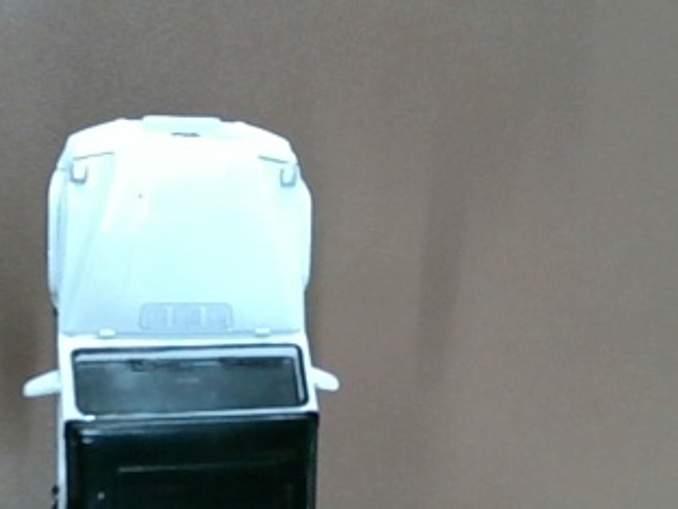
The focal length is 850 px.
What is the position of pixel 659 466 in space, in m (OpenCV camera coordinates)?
(0.082, 0.054, 0.225)

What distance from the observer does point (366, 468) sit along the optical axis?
0.202 meters

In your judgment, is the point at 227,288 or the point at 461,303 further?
the point at 461,303

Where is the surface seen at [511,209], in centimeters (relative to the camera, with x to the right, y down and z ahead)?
(4.0, -1.1, 20.4)

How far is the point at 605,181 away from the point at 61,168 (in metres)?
0.129

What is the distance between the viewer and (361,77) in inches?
7.47

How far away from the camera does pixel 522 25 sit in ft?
0.653

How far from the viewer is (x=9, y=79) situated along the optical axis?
0.553 ft

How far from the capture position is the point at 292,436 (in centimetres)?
14.2

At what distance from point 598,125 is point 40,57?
130 mm

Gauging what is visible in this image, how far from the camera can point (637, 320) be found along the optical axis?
21.8 cm

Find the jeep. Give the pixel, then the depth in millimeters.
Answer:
(183, 277), 154 millimeters

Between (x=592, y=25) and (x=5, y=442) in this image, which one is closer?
(x=5, y=442)

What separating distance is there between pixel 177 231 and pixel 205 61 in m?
0.046

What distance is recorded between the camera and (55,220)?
0.502 ft

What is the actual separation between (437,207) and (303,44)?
4.9 cm

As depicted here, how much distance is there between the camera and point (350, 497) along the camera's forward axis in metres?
0.202

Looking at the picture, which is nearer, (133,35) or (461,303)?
(133,35)
